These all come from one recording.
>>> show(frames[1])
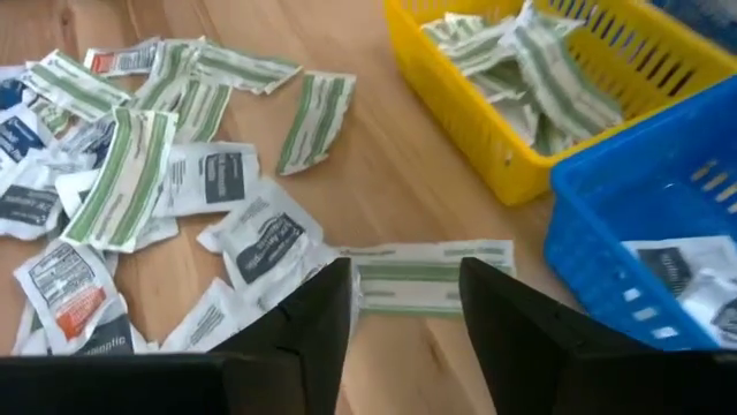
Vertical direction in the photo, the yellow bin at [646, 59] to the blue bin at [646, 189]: down.
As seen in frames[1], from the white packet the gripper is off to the right.
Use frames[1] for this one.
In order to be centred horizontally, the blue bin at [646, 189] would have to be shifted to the left.
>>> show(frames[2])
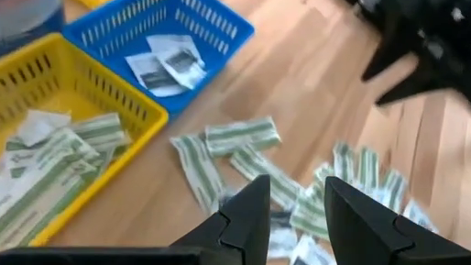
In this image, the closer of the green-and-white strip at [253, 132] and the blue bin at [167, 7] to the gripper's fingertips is the green-and-white strip.
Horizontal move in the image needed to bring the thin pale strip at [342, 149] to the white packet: left.
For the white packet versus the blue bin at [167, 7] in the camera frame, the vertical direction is down.
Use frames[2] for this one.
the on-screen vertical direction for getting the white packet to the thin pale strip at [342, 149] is down
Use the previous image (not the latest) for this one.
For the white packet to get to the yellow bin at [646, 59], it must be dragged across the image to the right.
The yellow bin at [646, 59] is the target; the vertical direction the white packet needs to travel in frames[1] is up.
